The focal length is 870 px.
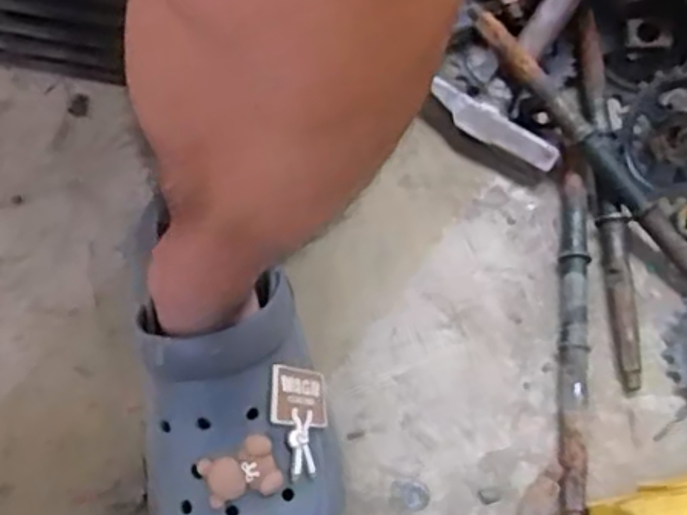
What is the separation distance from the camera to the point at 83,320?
548 millimetres

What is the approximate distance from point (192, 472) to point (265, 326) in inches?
3.60

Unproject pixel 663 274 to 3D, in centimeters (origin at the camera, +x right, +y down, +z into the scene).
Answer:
(21.3, 1.4, 60.8)

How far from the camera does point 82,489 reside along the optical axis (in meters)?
0.508

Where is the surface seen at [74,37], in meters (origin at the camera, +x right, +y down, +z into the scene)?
(-0.171, -0.137, 0.550)

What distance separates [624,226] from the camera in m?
0.610

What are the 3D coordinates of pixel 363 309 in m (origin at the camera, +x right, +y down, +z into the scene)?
(0.011, 0.036, 0.577)

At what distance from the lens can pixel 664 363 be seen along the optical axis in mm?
583

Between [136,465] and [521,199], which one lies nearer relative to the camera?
[136,465]

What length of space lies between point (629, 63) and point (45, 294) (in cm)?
43.7

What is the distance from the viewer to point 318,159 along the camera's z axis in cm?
25.5

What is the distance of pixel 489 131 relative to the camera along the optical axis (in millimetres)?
616

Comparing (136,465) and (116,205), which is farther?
(116,205)

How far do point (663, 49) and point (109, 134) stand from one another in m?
0.390

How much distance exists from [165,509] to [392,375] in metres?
0.174

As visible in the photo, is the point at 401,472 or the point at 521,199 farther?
the point at 521,199

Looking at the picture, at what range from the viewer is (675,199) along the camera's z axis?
61.1 centimetres

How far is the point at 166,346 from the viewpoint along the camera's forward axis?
45.3cm

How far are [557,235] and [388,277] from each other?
0.397 feet

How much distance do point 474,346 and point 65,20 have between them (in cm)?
33.1

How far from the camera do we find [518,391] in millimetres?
567
